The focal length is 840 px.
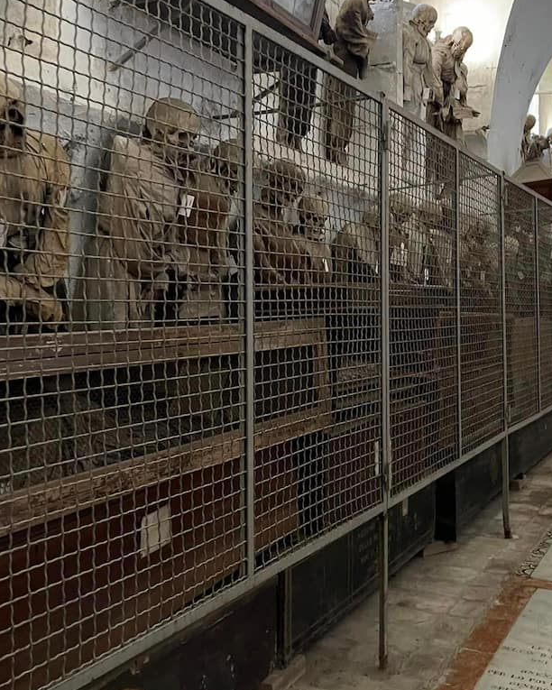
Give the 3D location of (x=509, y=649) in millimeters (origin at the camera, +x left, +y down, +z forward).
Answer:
(-944, 1231, 3458)

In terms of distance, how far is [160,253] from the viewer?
7.11ft

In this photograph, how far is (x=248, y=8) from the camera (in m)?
4.09

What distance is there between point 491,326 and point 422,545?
1287 mm

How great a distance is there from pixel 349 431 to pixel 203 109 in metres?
1.43

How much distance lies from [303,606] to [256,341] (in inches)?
50.6

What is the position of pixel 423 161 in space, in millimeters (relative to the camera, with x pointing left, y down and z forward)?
(-671, -837, 3769)

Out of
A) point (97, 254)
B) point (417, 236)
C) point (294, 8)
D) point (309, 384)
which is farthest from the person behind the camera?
point (294, 8)

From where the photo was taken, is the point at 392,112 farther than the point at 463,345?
No

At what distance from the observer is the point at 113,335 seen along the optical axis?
1916 mm

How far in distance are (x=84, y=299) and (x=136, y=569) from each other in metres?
0.76

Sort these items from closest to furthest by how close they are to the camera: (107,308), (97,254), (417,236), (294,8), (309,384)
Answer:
(97,254) → (107,308) → (309,384) → (417,236) → (294,8)

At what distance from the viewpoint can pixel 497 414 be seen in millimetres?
4949

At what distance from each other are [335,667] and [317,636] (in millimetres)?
218

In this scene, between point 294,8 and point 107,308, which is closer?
point 107,308

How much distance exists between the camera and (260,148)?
2.58 metres

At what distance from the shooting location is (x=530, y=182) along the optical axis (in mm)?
11101

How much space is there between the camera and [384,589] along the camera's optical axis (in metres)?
3.35

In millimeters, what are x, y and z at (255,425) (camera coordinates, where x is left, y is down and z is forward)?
(63, 248, 2628)

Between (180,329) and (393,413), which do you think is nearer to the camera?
(180,329)

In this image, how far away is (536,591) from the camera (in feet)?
13.6

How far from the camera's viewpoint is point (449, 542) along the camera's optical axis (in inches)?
198

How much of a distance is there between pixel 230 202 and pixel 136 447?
0.73 meters
